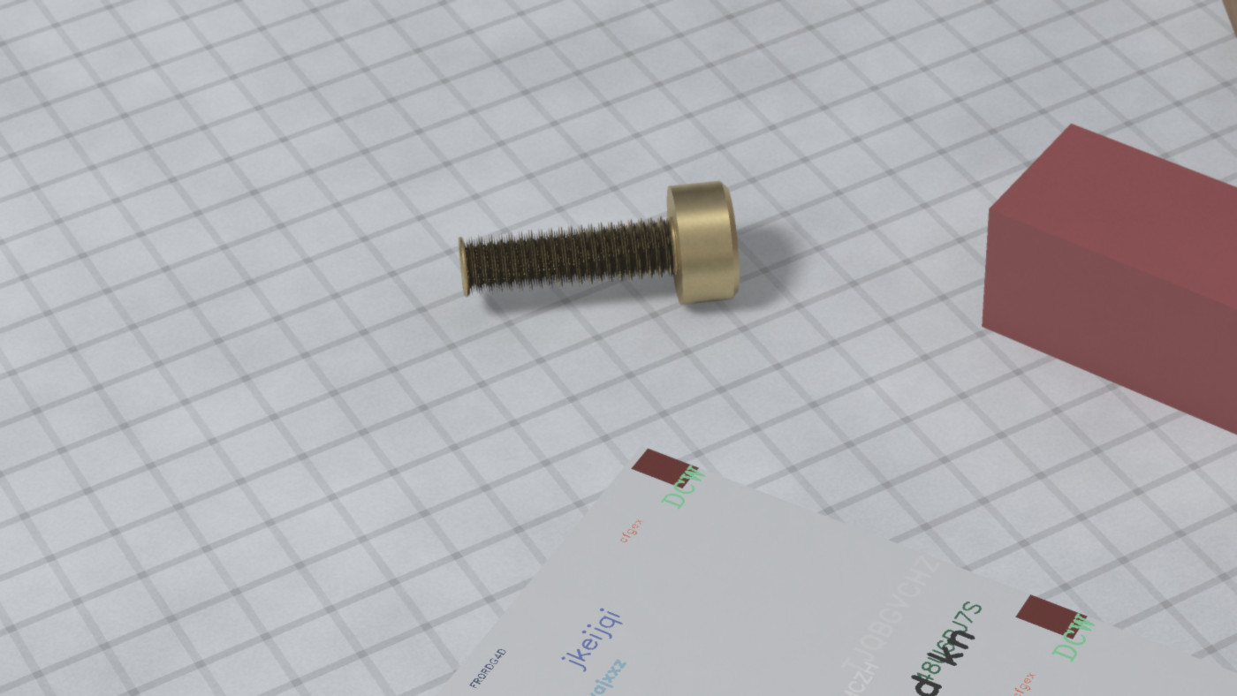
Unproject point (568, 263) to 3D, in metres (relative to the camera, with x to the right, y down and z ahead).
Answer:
(-0.013, -0.021, 0.806)

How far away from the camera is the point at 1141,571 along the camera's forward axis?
74.5cm

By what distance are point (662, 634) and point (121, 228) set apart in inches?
8.85

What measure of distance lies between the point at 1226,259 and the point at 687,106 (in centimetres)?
17.6

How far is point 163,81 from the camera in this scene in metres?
0.897

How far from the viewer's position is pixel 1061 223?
780 millimetres

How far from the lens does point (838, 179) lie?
0.856 m

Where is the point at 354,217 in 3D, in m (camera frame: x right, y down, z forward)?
(-0.070, -0.035, 0.850)

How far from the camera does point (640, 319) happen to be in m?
0.817

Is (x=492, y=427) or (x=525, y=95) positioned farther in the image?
(x=525, y=95)

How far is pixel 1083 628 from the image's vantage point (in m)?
0.700

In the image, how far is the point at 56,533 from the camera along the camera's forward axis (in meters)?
0.766

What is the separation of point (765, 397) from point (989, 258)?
6.5 centimetres

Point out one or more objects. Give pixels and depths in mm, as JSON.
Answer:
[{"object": "bolt", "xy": [629, 248], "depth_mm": 808}]

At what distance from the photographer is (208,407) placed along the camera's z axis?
0.797 metres

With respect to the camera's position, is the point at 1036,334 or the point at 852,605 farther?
the point at 1036,334

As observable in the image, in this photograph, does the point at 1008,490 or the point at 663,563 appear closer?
the point at 663,563

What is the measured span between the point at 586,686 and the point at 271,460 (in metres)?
0.127
